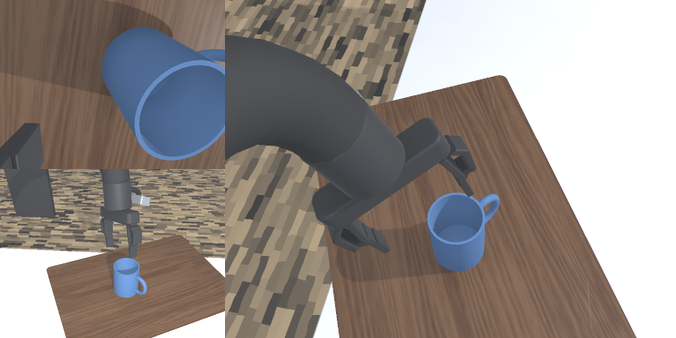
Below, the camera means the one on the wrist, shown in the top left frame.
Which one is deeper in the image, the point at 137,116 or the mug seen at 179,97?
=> mug seen at 179,97
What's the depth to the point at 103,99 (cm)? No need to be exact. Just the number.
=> 24
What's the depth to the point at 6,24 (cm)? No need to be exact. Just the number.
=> 19
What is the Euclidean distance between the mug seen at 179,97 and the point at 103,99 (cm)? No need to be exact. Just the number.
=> 7
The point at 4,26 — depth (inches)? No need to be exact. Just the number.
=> 8
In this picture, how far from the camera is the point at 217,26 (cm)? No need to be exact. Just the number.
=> 24
